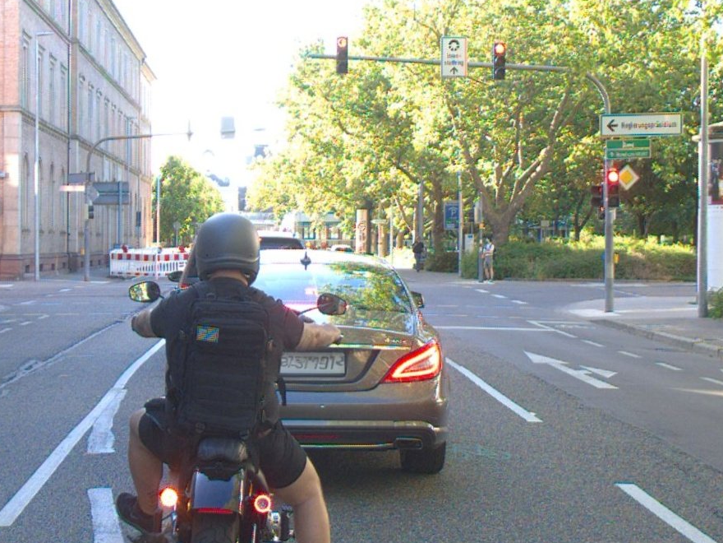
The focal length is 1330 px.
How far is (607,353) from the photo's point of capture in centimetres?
1967

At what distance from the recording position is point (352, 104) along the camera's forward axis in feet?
233

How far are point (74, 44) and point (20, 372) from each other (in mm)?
46126

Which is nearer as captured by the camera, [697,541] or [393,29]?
[697,541]

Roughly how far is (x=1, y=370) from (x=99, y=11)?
179 ft

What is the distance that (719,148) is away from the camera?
1288 inches

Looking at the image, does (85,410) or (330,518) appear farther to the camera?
(85,410)

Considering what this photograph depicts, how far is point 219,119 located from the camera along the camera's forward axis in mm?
51390

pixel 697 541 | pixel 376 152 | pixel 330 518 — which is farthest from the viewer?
pixel 376 152

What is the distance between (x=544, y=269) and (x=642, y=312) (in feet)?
77.7

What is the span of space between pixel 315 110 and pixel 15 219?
31.0 m

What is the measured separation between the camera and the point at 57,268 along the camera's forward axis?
56.2 metres

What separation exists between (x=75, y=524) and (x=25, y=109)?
44634 mm

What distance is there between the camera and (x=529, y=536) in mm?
7082

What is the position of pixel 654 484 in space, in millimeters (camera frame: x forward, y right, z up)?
(8674, 1876, -1305)

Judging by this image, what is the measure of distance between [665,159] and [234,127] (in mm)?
20308

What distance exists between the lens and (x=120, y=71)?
78.7m

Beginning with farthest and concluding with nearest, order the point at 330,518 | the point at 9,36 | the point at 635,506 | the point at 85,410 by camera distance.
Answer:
the point at 9,36 → the point at 85,410 → the point at 635,506 → the point at 330,518

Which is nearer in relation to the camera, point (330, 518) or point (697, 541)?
point (330, 518)

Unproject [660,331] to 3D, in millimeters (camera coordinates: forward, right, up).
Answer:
(23689, 5255, -1012)

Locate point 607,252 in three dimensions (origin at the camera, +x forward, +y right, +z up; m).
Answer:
(51.19, 9.36, 0.71)

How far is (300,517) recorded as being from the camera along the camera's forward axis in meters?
5.19

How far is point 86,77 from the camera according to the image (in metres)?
63.3
